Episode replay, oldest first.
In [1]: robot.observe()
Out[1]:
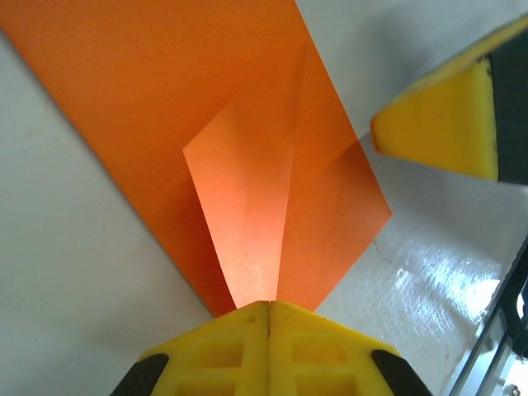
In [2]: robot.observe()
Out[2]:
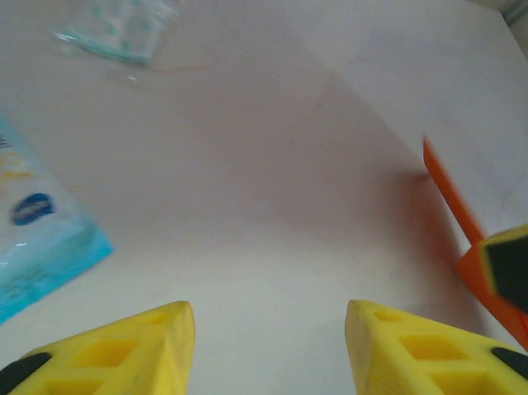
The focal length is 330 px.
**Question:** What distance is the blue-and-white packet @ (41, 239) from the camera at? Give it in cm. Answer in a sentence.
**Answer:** From the viewpoint of this photo, the blue-and-white packet @ (41, 239) is 18.9 centimeters away.

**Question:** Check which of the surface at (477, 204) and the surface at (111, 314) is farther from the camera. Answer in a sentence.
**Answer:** Depth comparison of the surface at (477, 204) and the surface at (111, 314): the farther is the surface at (477, 204).

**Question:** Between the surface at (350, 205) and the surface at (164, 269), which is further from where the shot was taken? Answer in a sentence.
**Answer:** In this photo, of the surface at (164, 269) and the surface at (350, 205), the more distant one is the surface at (350, 205).

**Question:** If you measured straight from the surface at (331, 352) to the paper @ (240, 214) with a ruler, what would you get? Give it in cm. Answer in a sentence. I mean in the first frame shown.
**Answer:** Taking depth into account, the surface at (331, 352) and the paper @ (240, 214) are 5.9 centimeters apart.

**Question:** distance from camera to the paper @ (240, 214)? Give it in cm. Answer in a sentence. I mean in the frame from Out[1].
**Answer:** In camera coordinates, the paper @ (240, 214) has a depth of 11.7 centimeters.

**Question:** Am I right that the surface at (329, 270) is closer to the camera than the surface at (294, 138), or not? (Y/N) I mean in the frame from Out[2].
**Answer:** Y

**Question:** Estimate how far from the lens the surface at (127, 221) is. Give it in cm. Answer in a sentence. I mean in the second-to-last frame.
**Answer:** The z-distance from the camera to the surface at (127, 221) is 9.6 centimeters.

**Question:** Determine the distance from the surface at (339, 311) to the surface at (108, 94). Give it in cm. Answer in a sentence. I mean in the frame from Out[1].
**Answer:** The distance separating the surface at (339, 311) and the surface at (108, 94) is roughly 12.6 centimeters.

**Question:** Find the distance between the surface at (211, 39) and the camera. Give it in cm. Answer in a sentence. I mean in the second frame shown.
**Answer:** The surface at (211, 39) has a depth from the camera of 31.7 centimeters.

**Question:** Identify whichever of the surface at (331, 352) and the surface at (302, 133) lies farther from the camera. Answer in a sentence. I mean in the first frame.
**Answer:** Of the two, the surface at (331, 352) and the surface at (302, 133), the farther is the surface at (302, 133).

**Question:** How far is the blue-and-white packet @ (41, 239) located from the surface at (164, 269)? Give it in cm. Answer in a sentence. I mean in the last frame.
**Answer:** The estimated distance from the surface at (164, 269) to the blue-and-white packet @ (41, 239) is 7.4 centimeters.

